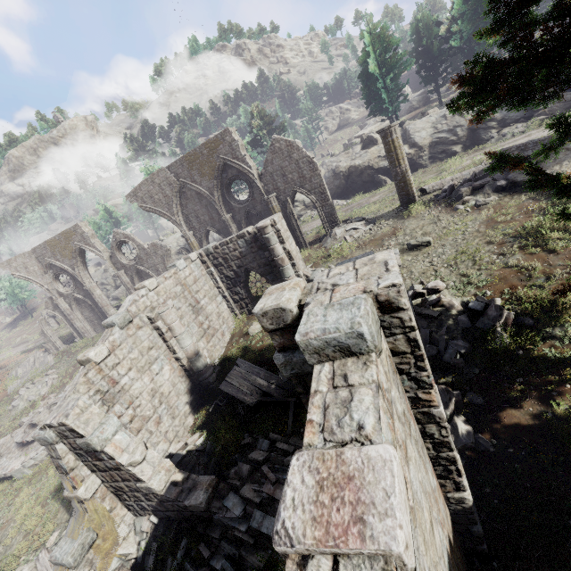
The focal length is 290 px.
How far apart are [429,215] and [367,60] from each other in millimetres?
25140

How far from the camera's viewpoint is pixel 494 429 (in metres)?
6.78

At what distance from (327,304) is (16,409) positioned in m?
30.0

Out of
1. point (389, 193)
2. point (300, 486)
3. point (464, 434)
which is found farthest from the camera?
point (389, 193)

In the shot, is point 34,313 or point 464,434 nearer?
point 464,434

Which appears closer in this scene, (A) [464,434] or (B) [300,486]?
(B) [300,486]

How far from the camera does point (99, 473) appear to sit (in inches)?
330

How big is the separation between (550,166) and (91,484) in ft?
68.2

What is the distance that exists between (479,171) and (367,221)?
6.51 meters

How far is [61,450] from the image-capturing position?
7.99 meters

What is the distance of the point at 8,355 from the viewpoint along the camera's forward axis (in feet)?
124

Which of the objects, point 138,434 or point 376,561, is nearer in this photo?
point 376,561

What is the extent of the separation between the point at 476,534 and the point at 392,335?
454cm

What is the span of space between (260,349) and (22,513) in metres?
12.8

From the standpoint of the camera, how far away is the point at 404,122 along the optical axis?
3164 cm

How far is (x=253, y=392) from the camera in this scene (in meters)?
11.3

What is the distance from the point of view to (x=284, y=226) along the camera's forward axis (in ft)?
48.3

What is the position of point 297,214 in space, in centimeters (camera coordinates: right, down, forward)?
(143, -842, 3391)

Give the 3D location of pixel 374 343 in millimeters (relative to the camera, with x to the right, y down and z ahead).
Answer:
(828, 537, 2662)

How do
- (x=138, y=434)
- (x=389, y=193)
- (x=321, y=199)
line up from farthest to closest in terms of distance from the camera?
(x=389, y=193) → (x=321, y=199) → (x=138, y=434)

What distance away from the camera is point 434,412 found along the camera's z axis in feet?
13.3

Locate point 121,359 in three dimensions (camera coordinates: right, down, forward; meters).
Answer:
(-5.90, 2.65, 10.29)

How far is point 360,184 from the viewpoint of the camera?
30.6 meters
